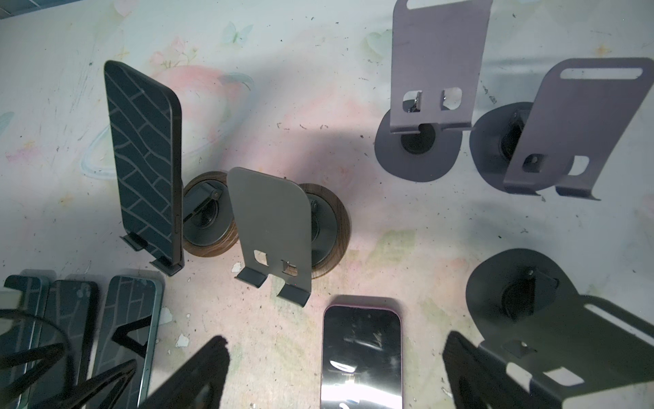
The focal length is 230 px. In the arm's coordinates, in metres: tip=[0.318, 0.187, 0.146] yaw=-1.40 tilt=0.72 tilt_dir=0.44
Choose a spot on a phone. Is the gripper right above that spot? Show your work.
Phone: pixel (362, 331)
Going straight down, the gripper lands at: (362, 301)
Offset right in the picture ≈ -0.001 m
Offset up in the picture ≈ -0.022 m
Picture right, in the arm's axes = (cos(yaw), sin(yaw)) = (cos(-1.40), sin(-1.40)) = (0.170, -0.985)
Picture up, in the arm's axes = (-sin(yaw), cos(yaw)) = (0.985, 0.170)
Move = offset right · picture right + offset up · picture up = -0.001 · (0.170, -0.985) + (-0.022) · (0.985, 0.170) = (-0.022, -0.003) m
Target = tip + move = (0.318, 0.187) + (-0.022, -0.003) = (0.296, 0.184) m
Distance to move = √((-0.022)² + (-0.003)²) = 0.022 m
Lined up (within 0.02 m)? 0.022 ≥ 0.02, so no
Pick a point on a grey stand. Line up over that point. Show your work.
Grey stand: pixel (437, 58)
Going straight down, the gripper lands at: (362, 301)
Offset right in the picture ≈ 0.065 m
Offset up in the picture ≈ 0.161 m
Picture right, in the arm's axes = (cos(yaw), sin(yaw)) = (cos(-1.40), sin(-1.40)) = (0.170, -0.985)
Picture up, in the arm's axes = (-sin(yaw), cos(yaw)) = (0.985, 0.170)
Move = offset right · picture right + offset up · picture up = 0.065 · (0.170, -0.985) + 0.161 · (0.985, 0.170) = (0.170, -0.037) m
Target = tip + move = (0.318, 0.187) + (0.170, -0.037) = (0.488, 0.150) m
Distance to move = √(0.170² + (-0.037)²) = 0.174 m
Lined up before the move (within 0.02 m)? 0.174 ≥ 0.02, so no
